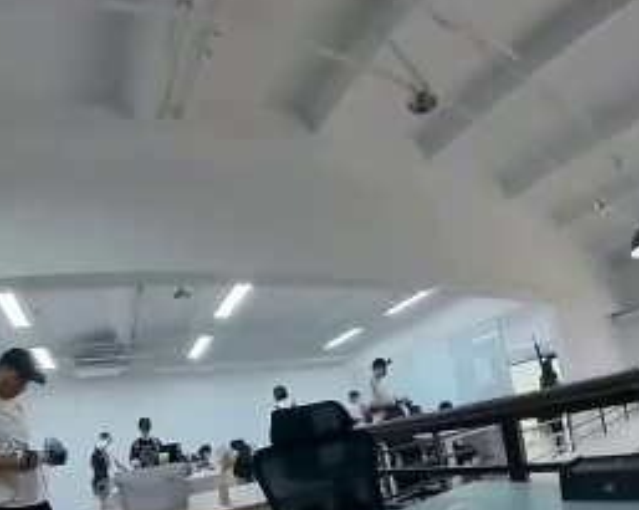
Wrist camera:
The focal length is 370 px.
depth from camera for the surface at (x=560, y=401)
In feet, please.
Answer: 3.2ft
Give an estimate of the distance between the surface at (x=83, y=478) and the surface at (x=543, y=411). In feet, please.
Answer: 19.4ft
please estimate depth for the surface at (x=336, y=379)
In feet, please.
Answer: 19.1ft
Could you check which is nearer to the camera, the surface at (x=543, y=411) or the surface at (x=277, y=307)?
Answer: the surface at (x=543, y=411)
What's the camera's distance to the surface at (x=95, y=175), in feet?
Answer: 8.3ft
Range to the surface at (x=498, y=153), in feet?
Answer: 15.2ft
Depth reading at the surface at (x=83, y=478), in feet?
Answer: 13.8ft
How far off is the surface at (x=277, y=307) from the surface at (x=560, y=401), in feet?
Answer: 16.6ft
